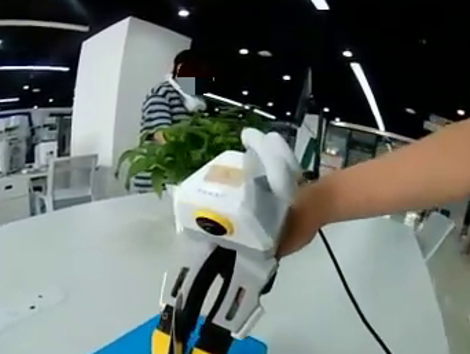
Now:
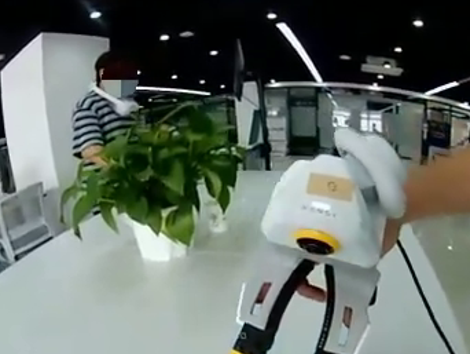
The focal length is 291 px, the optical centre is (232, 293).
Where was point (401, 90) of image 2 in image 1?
hidden
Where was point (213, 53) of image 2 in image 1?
[286, 77]
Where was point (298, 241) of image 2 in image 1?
moved
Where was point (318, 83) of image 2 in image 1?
[380, 131]
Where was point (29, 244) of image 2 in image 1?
[70, 203]
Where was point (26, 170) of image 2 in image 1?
[85, 141]
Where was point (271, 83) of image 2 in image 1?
[335, 121]
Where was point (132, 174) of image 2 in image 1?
[188, 150]
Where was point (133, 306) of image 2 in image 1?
[157, 261]
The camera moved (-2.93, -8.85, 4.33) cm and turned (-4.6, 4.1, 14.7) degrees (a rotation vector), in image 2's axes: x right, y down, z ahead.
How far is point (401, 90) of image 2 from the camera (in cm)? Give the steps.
In image 1: hidden, so can't triangulate
Estimated depth ≈ 404.4 cm
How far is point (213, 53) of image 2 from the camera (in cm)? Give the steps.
In image 1: (286, 77)
Lens distortion: too large to triangulate
Estimated depth ≈ 375.8 cm
